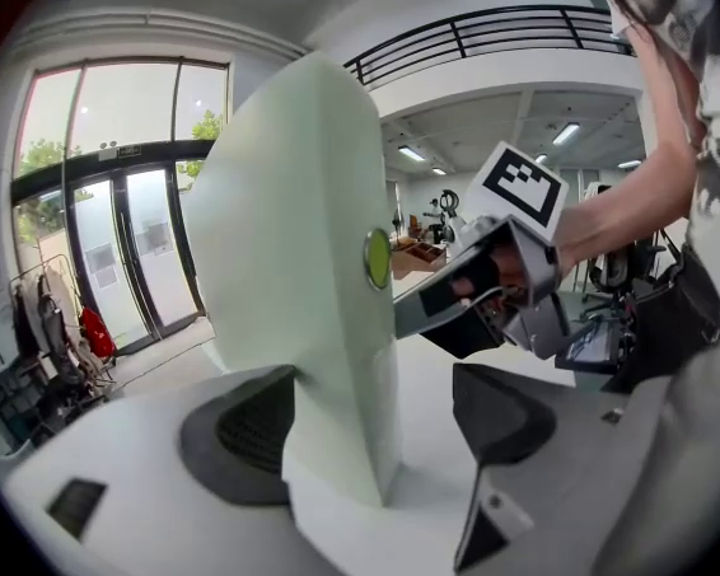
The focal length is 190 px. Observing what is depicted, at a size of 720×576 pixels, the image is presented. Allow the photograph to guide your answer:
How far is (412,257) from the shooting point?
655 mm

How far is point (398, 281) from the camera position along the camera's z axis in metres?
0.716

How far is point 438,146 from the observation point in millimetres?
3688

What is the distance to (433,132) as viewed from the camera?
2886 mm

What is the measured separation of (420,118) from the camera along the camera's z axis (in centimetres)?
239.7

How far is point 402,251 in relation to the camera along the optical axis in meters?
0.696
